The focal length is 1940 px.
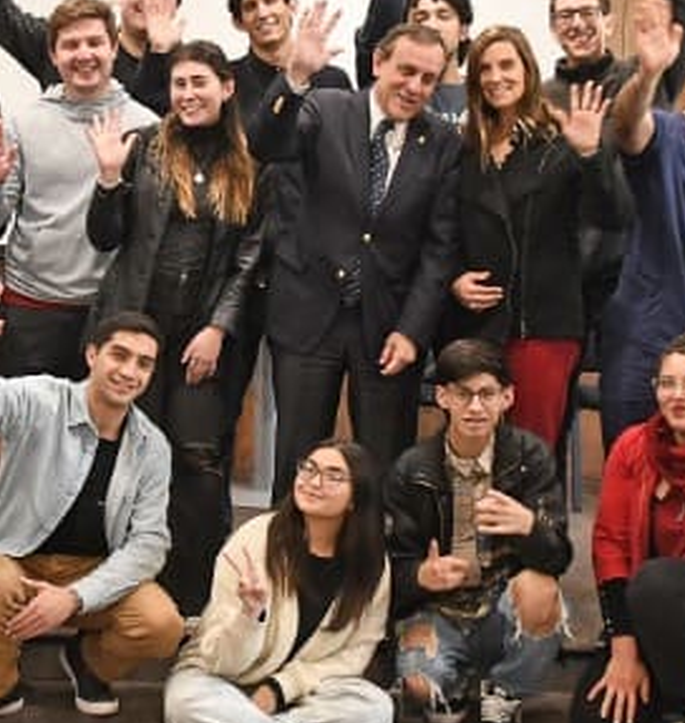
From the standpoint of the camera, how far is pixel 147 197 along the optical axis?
4.46m

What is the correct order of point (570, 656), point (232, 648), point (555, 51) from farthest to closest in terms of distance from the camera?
point (555, 51) → point (570, 656) → point (232, 648)

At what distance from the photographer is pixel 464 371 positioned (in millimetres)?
4251

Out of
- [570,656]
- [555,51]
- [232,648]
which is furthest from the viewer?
[555,51]

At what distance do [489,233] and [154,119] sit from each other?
86 centimetres

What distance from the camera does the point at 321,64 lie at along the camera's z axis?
14.1 feet

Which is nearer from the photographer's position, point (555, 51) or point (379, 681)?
point (379, 681)

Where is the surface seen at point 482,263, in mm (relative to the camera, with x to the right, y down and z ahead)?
(319, -226, 4502)

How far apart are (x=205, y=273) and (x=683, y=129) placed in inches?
45.9

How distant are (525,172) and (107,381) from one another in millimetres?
1078

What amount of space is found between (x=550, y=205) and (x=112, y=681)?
1.46 meters

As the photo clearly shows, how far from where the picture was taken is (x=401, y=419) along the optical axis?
4.58 m

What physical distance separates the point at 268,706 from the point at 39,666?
0.85 meters

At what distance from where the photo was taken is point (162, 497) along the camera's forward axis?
4.32m

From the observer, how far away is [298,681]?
4.03 metres

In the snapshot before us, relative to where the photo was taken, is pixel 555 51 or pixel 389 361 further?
pixel 555 51

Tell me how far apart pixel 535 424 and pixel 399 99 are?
814 millimetres

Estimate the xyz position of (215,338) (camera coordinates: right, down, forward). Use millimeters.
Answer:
(-294, -52, 4487)

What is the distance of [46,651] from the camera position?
475cm

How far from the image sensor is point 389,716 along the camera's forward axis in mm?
4023

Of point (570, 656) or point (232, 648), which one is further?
point (570, 656)

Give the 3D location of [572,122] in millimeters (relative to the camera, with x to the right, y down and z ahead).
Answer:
(496, -518, 4249)

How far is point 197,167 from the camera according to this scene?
4493 mm
